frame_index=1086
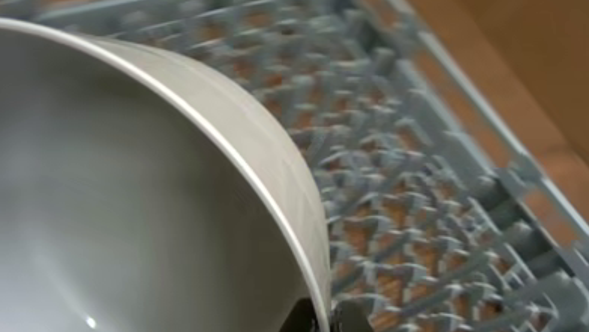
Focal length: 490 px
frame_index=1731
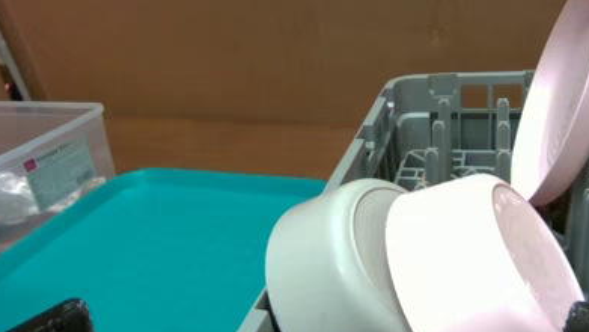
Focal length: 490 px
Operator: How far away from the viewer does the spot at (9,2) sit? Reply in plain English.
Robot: Somewhere near 906mm.
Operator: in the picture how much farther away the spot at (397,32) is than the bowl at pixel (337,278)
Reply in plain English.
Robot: About 363mm further away.
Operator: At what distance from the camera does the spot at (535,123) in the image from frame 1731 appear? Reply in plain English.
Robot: I'd estimate 414mm.
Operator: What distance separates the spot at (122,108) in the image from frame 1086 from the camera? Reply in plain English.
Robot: 118mm, roughly.
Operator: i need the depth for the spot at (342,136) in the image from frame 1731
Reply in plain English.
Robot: Roughly 646mm.
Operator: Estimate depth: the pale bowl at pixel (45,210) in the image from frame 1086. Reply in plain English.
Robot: 130mm or so.
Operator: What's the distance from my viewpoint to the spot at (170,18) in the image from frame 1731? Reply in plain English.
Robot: Approximately 734mm.
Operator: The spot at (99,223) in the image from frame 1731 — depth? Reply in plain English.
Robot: Roughly 537mm.
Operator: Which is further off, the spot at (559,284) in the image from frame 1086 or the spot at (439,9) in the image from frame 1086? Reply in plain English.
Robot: Farther: the spot at (439,9) in the image from frame 1086
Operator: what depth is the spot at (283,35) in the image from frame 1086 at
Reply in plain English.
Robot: About 512mm.
